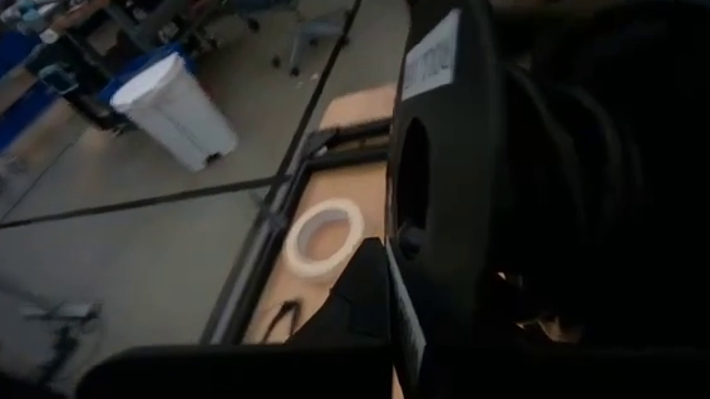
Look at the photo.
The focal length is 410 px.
<question>Estimate the camera's range to the surface at <49, 210>. I need it in meters. Leave out the unit.</question>
<answer>3.44</answer>
<question>I'd like the distance from the camera to the surface at <70, 176>. I need it in meters. Leave out the unit.</question>
<answer>3.73</answer>
<question>Find the depth of the surface at <119, 269>. I need it in meters. Leave out the unit.</question>
<answer>2.31</answer>
<question>depth of the surface at <255, 72>
I need it in meters. Leave out the unit.</question>
<answer>3.22</answer>
